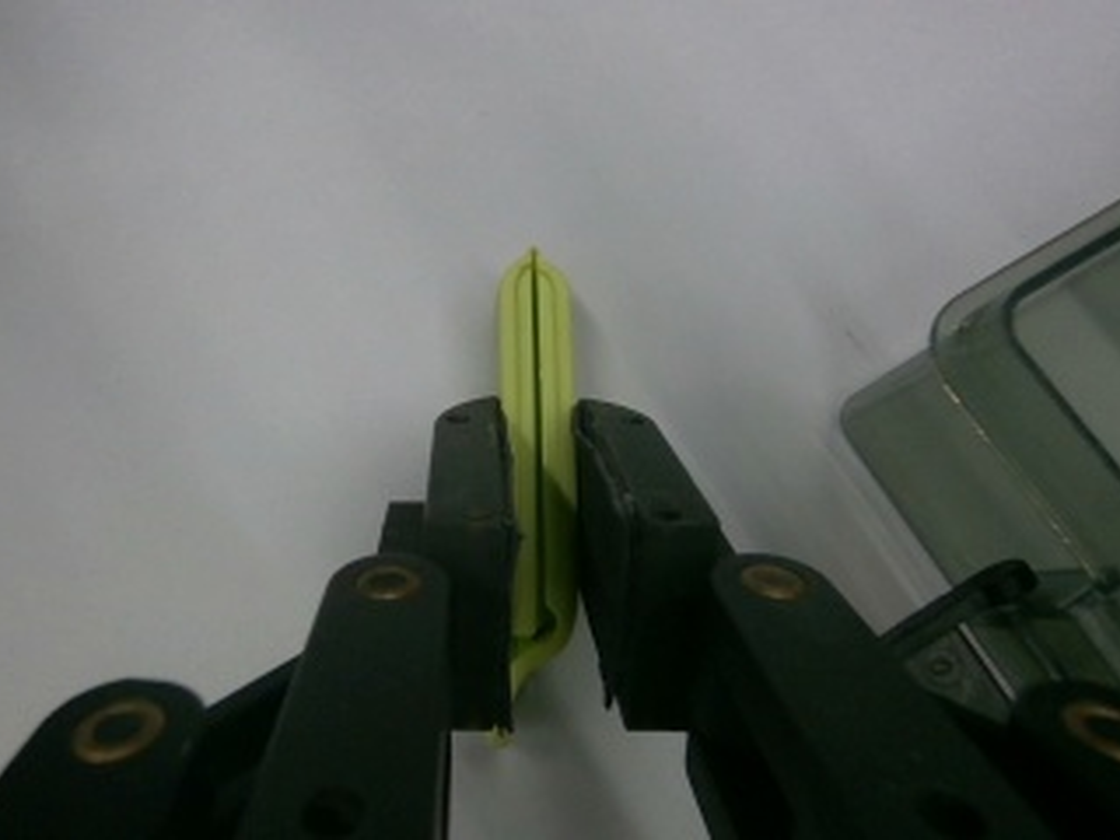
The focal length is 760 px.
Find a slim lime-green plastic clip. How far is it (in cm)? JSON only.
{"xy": [533, 288], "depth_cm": 9.1}
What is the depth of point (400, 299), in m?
0.120
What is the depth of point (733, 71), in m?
0.129
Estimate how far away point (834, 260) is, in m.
0.120
